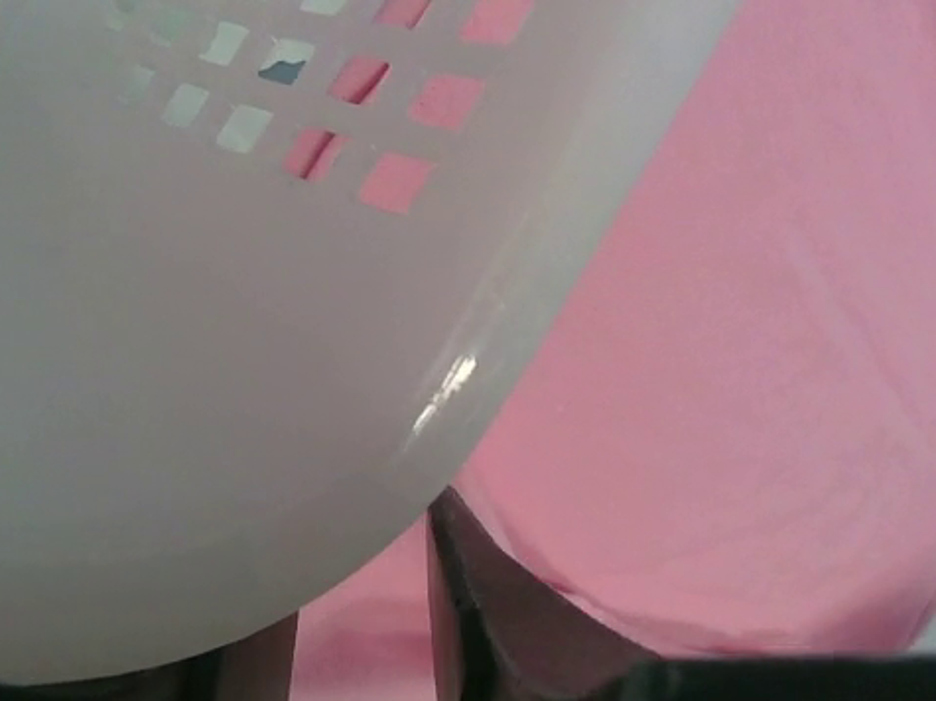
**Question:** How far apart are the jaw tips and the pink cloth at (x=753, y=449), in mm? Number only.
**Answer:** 238

